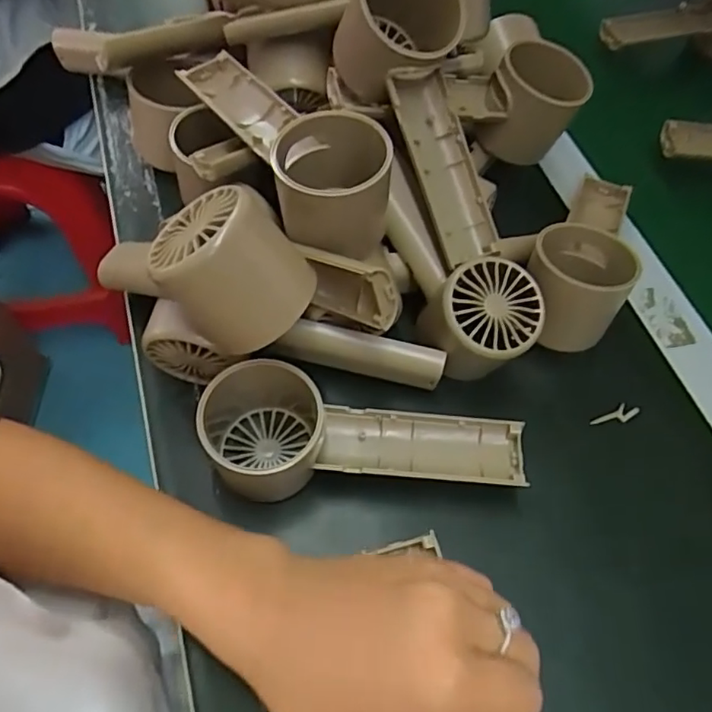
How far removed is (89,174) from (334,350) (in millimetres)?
738

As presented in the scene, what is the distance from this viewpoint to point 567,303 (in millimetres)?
340

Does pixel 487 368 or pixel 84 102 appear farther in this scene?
pixel 84 102

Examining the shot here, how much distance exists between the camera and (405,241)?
0.326 metres

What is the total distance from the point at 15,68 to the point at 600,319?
73.8 centimetres

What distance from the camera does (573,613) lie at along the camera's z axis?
287mm

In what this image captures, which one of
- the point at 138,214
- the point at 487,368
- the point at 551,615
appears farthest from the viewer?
the point at 138,214

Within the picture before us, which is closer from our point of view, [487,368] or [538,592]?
[538,592]

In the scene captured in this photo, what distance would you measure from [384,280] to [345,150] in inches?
3.38

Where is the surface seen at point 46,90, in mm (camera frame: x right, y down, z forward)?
(-405, -346, 762)

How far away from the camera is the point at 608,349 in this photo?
0.347 metres

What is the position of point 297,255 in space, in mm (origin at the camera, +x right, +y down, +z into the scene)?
(-27, -46, 270)

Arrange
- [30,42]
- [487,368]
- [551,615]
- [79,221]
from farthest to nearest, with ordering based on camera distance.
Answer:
[79,221] > [30,42] > [487,368] > [551,615]

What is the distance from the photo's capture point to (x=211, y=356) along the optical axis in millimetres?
299

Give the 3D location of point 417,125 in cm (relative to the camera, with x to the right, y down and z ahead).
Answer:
(3.3, -12.5, 31.7)

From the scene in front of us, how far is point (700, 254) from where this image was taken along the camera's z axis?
0.539 metres

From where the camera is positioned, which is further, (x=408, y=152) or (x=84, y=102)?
(x=84, y=102)

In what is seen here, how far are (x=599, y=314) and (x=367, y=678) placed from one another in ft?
0.793

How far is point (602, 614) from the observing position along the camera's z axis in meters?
0.287

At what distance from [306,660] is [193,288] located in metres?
0.147

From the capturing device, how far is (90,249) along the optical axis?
996mm

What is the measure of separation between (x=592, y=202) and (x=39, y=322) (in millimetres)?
1059

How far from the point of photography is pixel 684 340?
14.38 inches
